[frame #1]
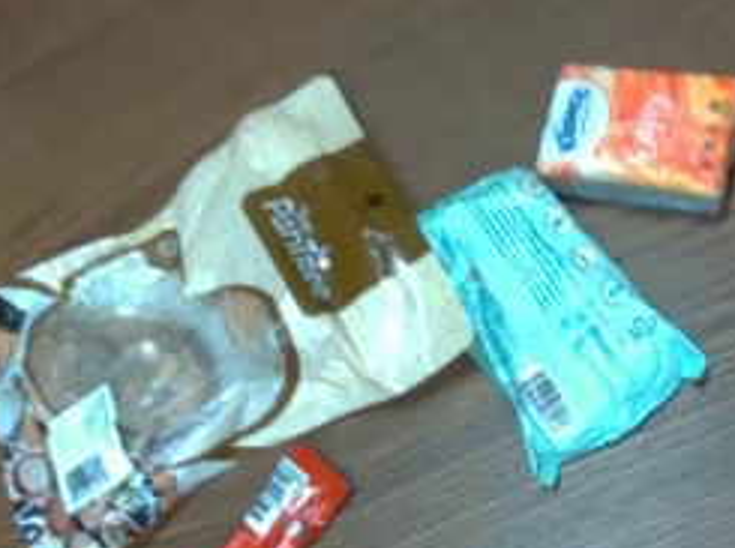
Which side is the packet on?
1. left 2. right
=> 2.
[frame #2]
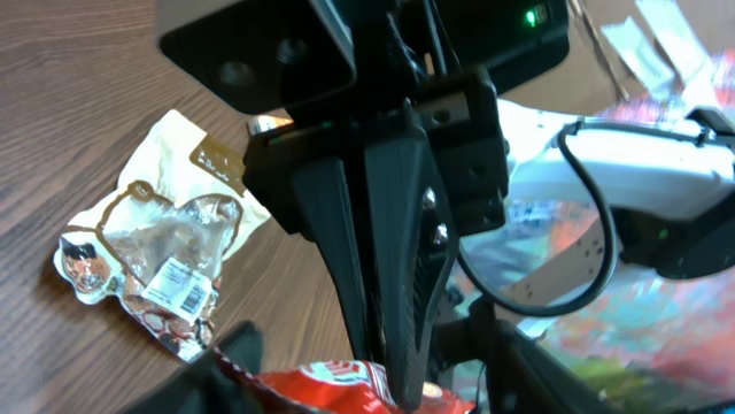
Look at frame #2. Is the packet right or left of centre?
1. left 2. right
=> 1.
